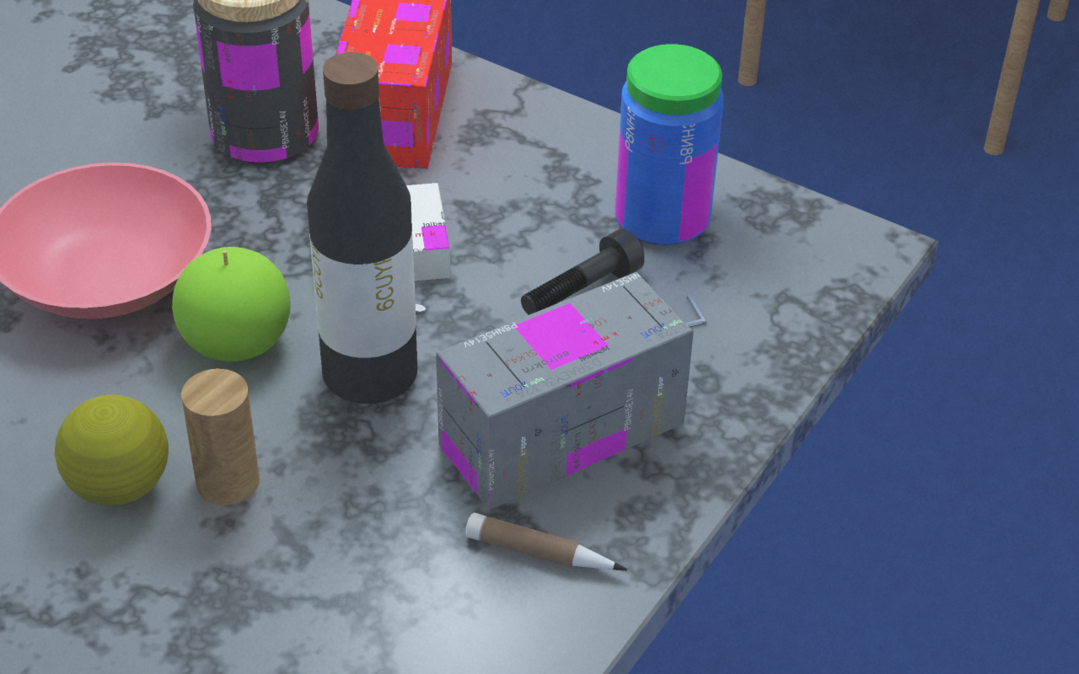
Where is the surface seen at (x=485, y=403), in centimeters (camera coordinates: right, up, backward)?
(-3.0, -3.7, -103.5)

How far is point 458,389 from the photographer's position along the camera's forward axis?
1055mm

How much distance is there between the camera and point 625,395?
1084 millimetres

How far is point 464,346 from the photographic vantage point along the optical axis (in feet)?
3.502

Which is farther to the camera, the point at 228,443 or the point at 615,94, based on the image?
the point at 615,94

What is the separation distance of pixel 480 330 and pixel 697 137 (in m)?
0.187

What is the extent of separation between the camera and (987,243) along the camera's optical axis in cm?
253.3

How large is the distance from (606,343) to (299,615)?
0.233 metres

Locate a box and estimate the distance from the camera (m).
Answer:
[562,388], 1.048 m

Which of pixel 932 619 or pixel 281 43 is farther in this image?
pixel 932 619

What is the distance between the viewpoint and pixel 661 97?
1170 millimetres

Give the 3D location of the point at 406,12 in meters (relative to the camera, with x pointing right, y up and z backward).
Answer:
(-0.095, 0.232, -1.325)

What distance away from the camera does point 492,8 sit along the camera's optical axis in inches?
115.05

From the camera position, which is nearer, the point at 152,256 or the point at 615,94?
the point at 152,256

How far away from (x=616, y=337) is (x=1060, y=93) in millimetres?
1900

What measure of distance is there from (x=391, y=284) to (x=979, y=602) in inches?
47.37

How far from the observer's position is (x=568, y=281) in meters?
1.197

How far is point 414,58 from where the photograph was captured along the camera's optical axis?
1.284 meters
